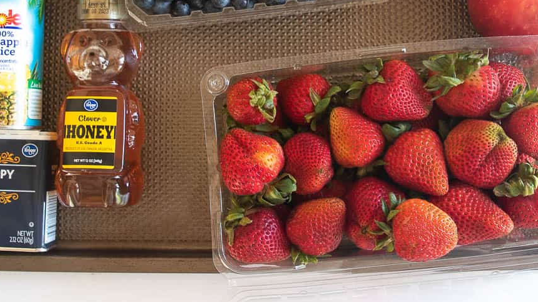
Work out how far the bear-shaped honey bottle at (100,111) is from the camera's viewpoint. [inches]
about 18.1 in
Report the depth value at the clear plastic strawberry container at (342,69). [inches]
about 18.0 in
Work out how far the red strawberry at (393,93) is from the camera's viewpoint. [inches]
about 16.8 in
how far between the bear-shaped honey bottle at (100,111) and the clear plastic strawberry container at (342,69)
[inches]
about 6.3 in
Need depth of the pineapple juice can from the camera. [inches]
about 18.3 in
